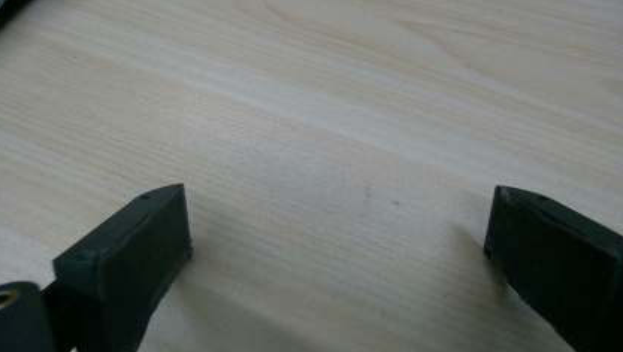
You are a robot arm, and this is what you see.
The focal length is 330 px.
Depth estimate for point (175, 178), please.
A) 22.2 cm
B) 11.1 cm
B
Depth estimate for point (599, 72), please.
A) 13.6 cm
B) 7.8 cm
A
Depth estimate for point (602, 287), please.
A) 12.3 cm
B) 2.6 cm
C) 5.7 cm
C
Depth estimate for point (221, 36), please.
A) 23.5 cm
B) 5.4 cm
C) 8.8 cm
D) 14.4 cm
D
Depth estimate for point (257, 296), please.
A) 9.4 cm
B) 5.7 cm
A
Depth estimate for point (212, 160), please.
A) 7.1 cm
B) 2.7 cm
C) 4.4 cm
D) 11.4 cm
D
